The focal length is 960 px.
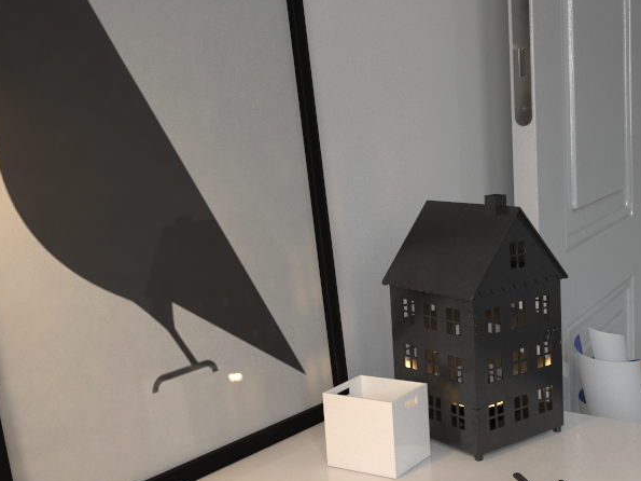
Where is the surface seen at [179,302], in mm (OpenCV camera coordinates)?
(-133, 59, 908)

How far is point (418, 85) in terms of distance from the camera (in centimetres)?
133

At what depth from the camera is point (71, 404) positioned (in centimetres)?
82

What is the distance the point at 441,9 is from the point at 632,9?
531 mm

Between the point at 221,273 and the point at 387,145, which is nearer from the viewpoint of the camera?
the point at 221,273

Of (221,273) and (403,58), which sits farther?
(403,58)

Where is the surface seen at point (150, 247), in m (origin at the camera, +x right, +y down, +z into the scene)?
(-0.16, 0.01, 0.89)

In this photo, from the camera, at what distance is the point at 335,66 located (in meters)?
1.19

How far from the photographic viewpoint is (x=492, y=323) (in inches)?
35.2

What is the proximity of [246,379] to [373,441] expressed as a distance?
16cm

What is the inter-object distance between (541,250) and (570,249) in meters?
0.53

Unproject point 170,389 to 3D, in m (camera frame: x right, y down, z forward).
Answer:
(-0.14, 0.14, 0.90)

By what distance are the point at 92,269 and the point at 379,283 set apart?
20.5 inches

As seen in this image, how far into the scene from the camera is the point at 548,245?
132 cm

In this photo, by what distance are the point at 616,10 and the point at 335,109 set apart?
2.23 ft

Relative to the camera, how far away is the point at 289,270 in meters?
1.02

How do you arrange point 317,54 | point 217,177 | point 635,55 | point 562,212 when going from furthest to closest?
point 635,55 → point 562,212 → point 317,54 → point 217,177

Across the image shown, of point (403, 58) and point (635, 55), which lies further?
point (635, 55)

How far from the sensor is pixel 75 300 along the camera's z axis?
0.82 meters

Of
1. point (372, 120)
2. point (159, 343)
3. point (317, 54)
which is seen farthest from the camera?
point (372, 120)

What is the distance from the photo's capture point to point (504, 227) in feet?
2.92

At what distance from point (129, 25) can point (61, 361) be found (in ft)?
1.00

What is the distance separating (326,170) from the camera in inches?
46.6
